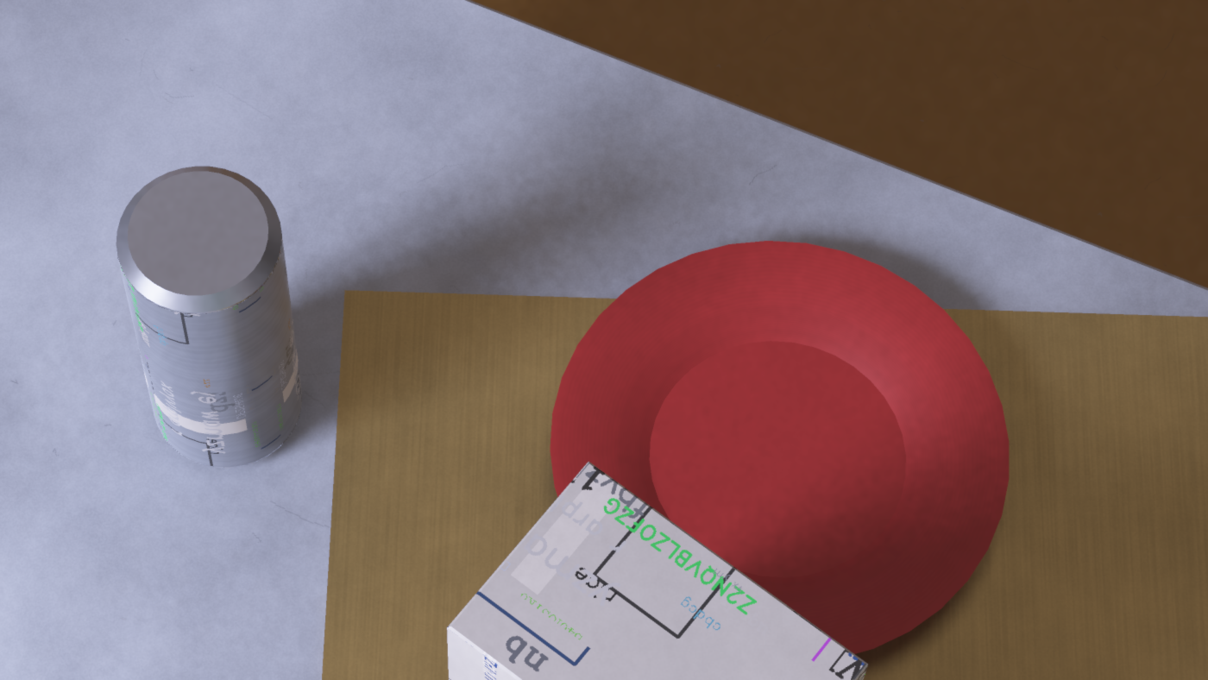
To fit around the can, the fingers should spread 52 mm.
